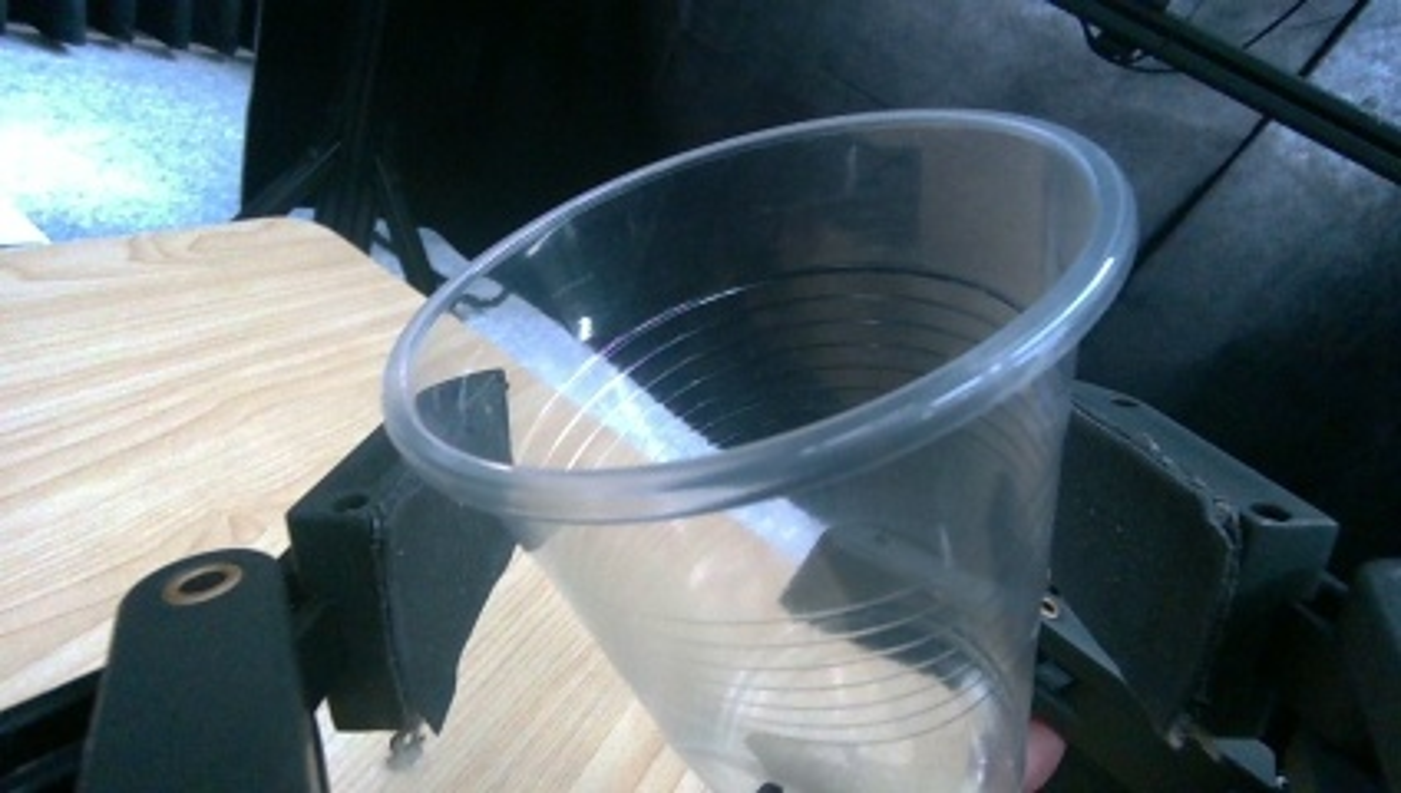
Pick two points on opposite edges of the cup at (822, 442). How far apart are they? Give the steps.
True span ≈ 7.5 cm
Edge pixels: (394, 352), (1054, 492)
Apparent span = sqrt((1054 - 394)^2 + (492 - 352)^2) = 675 px
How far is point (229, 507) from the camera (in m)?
0.270
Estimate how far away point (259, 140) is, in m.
1.212
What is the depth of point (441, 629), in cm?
8.2
